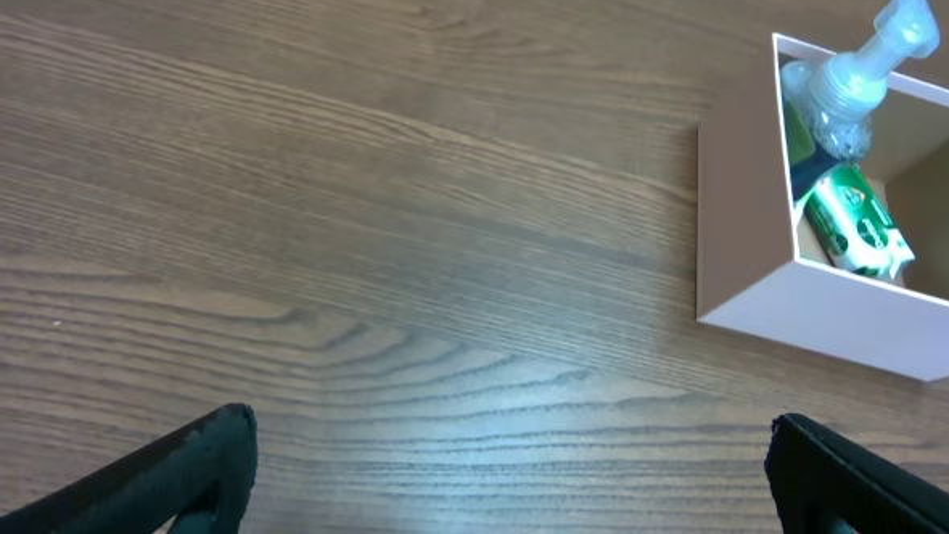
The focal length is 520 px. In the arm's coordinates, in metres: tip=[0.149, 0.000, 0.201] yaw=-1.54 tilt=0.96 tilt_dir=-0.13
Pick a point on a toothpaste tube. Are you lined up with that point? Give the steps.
Toothpaste tube: at (845, 211)
Spot straight below the gripper: (420, 488)
Offset right in the image: about 0.304 m
Offset up in the image: about 0.200 m
Image right, in the arm's axes = (cos(yaw), sin(yaw)) = (cos(-1.54), sin(-1.54)) = (0.031, -1.000)
Image up, in the arm's axes = (-sin(yaw), cos(yaw)) = (1.000, 0.031)
Move = offset right * image right + offset up * image up = 0.304 * (0.031, -1.000) + 0.200 * (1.000, 0.031) = (0.209, -0.298) m
Goal = tip + move = (0.149, 0.000) + (0.209, -0.298) = (0.358, -0.298) m
Distance to move = sqrt(0.209^2 + (-0.298)^2) = 0.364 m
Lined up (within 0.02 m)? 0.364 >= 0.02, so no
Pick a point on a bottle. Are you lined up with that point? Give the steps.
Bottle: at (833, 89)
Spot straight below the gripper: (420, 488)
Offset right in the image: about 0.221 m
Offset up in the image: about 0.221 m
Image right, in the arm's axes = (cos(yaw), sin(yaw)) = (cos(-1.54), sin(-1.54)) = (0.031, -1.000)
Image up, in the arm's axes = (-sin(yaw), cos(yaw)) = (1.000, 0.031)
Move = offset right * image right + offset up * image up = 0.221 * (0.031, -1.000) + 0.221 * (1.000, 0.031) = (0.228, -0.214) m
Goal = tip + move = (0.149, 0.000) + (0.228, -0.214) = (0.377, -0.214) m
Distance to move = sqrt(0.228^2 + (-0.214)^2) = 0.313 m
Lined up (within 0.02 m)? 0.313 >= 0.02, so no
